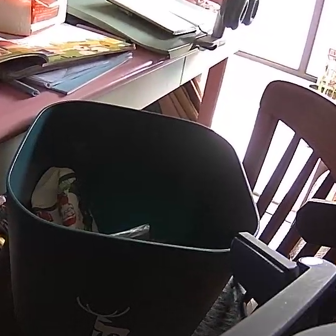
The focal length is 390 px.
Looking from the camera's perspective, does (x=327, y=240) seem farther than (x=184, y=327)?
No

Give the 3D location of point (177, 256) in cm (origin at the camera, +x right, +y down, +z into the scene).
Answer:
(0.8, 6.6, 29.4)

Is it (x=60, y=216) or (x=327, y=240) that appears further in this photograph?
(x=60, y=216)

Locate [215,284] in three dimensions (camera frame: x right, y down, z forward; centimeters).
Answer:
(4.2, 9.9, 32.6)

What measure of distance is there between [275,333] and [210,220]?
407mm

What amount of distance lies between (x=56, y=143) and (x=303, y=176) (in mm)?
379

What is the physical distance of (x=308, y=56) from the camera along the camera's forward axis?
281.2 centimetres

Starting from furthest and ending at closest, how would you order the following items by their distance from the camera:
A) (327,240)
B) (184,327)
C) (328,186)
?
1. (328,186)
2. (184,327)
3. (327,240)

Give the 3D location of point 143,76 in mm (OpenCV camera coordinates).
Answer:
(-40, -152, 646)

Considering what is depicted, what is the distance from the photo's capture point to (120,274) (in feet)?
1.00

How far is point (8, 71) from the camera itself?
1.484 ft

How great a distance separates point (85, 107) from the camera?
45.5cm

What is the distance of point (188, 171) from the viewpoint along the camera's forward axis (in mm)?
497

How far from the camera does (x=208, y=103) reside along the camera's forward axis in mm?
1452

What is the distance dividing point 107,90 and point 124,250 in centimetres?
31.0

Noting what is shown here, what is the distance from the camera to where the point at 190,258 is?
0.30 meters

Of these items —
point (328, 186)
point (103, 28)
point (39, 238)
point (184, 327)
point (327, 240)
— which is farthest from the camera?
point (103, 28)

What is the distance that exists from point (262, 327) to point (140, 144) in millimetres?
426

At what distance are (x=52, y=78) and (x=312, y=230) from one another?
406 mm

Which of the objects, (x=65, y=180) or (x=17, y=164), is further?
(x=65, y=180)

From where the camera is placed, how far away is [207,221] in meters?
0.48

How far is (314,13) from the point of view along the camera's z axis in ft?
8.73

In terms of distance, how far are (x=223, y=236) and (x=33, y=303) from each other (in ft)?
0.69
